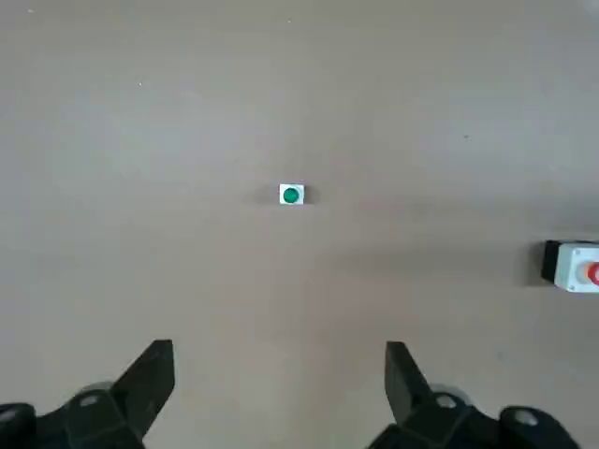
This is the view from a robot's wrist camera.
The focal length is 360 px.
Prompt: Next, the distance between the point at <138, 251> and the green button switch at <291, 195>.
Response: The distance of the point at <138, 251> from the green button switch at <291, 195> is about 288 mm.

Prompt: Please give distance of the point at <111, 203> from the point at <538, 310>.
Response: Going straight from the point at <111, 203> to the point at <538, 310> covers 759 mm.

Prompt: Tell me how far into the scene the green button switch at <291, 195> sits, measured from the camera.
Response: The green button switch at <291, 195> appears at a camera distance of 556 mm.

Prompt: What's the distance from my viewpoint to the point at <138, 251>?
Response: Seen from the camera, the point at <138, 251> lies at a depth of 624 mm.

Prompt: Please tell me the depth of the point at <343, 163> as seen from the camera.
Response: The point at <343, 163> appears at a camera distance of 594 mm.

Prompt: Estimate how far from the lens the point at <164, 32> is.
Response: From where the picture was taken, the point at <164, 32> is about 565 mm away.

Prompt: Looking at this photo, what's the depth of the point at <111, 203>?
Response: In this image, the depth of the point at <111, 203> is roughly 611 mm.

